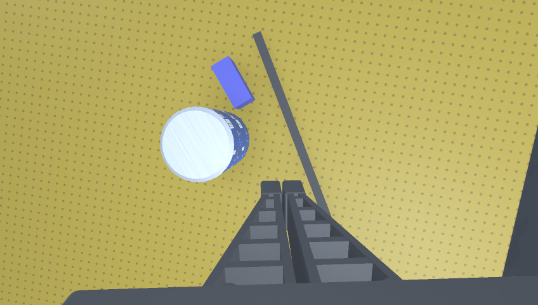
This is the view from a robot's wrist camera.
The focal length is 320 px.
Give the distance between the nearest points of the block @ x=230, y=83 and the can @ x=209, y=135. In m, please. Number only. 0.008
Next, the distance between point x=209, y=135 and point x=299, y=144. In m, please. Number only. 0.137
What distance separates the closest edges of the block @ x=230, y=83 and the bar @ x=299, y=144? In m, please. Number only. 0.026
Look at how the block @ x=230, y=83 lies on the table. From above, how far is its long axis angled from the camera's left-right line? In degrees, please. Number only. 60
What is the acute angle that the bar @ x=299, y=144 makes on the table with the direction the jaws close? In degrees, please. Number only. 70
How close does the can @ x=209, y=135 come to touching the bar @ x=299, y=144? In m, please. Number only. 0.049
